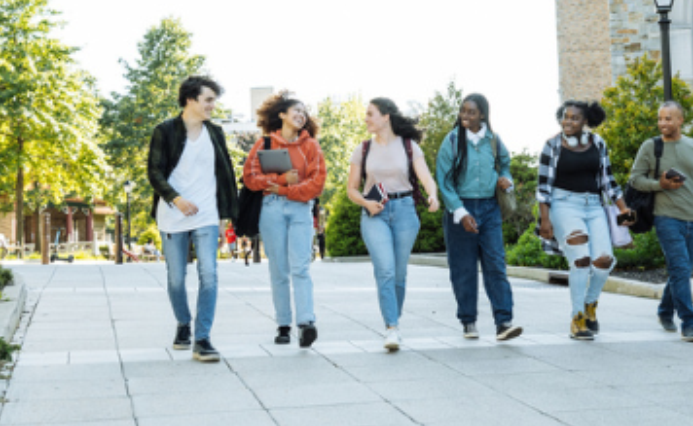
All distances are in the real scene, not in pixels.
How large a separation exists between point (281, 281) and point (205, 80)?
154 cm

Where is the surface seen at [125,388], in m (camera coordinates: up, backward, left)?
(-1.02, -6.83, 1.27)

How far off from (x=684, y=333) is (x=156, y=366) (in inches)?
151

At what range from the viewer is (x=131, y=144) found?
168 ft

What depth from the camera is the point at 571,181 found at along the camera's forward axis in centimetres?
835

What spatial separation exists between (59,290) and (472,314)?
7.55 metres

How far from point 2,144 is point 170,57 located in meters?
14.8

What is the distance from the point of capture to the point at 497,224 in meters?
8.45

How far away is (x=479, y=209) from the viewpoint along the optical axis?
844 centimetres

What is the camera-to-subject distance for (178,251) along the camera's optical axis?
7825mm

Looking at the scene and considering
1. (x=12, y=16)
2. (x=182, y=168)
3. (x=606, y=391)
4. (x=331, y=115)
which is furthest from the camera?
(x=331, y=115)

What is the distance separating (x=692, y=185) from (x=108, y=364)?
14.4 feet

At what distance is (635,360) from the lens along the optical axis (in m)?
7.27

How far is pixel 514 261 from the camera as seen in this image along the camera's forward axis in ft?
59.2

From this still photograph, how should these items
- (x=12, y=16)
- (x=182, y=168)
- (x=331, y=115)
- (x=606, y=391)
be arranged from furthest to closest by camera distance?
(x=331, y=115) → (x=12, y=16) → (x=182, y=168) → (x=606, y=391)

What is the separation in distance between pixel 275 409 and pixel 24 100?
110 ft

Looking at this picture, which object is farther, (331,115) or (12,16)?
(331,115)

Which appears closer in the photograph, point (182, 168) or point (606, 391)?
point (606, 391)

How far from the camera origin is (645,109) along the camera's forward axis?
56.9 ft

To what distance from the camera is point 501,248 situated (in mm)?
8510

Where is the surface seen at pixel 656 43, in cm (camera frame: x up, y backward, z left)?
(424, -2715, -774)

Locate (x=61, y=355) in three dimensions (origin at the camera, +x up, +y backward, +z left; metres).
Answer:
(-1.01, -8.38, 1.99)
